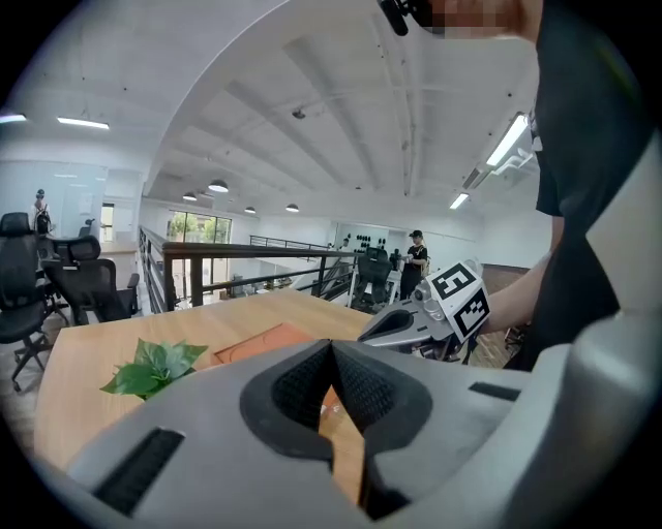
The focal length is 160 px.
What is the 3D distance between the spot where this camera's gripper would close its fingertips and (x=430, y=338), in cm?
14.8

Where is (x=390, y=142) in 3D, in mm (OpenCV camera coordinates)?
(1321, -2739, 2800)

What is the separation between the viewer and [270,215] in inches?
261.58

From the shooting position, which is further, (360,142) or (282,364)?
(360,142)

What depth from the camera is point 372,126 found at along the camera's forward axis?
2474 mm

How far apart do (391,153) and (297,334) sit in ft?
14.138

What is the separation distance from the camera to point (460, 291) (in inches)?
6.35

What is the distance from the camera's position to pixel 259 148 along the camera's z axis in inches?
140.27

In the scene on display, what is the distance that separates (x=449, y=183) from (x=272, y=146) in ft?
16.533

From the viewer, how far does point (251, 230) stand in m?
6.397

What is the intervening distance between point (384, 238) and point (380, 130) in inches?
149.38

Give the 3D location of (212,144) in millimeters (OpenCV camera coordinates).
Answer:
(-3145, -3254, 2940)

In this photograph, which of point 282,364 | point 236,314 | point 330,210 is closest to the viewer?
point 282,364

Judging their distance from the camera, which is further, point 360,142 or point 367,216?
point 367,216

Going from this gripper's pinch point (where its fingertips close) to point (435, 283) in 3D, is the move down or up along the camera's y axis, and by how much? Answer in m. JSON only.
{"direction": "up", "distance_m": 0.027}

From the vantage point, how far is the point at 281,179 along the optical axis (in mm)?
5450

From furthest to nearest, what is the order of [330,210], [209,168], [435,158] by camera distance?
[330,210]
[209,168]
[435,158]

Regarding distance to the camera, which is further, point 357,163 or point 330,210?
point 330,210

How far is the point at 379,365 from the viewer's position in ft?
0.235

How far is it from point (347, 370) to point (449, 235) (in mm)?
6172

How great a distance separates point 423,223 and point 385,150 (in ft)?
9.791

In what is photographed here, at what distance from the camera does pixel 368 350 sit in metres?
0.092

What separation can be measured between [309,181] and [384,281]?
515.5 cm

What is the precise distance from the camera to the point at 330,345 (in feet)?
0.340

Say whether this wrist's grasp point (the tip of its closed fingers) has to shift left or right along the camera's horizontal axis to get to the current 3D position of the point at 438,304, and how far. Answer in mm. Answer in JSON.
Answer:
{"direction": "right", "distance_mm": 143}

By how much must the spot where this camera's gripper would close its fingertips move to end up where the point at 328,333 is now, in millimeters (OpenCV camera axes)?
(-17, 226, 504)

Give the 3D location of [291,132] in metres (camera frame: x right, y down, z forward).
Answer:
(-0.936, -3.171, 3.001)
